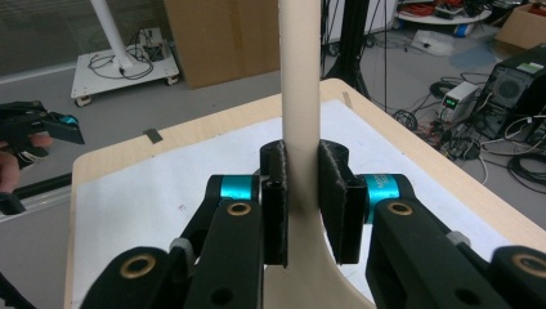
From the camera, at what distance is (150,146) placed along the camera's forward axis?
0.54 meters

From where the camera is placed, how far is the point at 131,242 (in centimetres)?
37.1

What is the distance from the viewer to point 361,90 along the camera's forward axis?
1.46 m

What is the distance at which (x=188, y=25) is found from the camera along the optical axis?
164.4 cm

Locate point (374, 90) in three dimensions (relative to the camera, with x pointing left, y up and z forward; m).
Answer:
(-0.666, 0.416, 1.838)

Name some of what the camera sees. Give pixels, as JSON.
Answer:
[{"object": "handle", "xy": [300, 77]}]

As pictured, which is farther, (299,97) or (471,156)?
(471,156)

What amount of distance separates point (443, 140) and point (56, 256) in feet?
5.84

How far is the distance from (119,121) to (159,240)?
5.031 feet

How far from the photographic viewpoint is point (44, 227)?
3.747ft

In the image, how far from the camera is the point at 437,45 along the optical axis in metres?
2.23

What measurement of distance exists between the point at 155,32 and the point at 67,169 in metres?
1.25

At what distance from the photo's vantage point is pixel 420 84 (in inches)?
73.81

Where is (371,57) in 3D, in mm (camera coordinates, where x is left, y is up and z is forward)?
(-773, 758, 2187)

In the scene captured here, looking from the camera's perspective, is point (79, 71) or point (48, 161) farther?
point (79, 71)

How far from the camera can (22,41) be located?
6.619 feet

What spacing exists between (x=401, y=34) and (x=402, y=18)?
133 millimetres

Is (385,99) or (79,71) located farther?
(79,71)
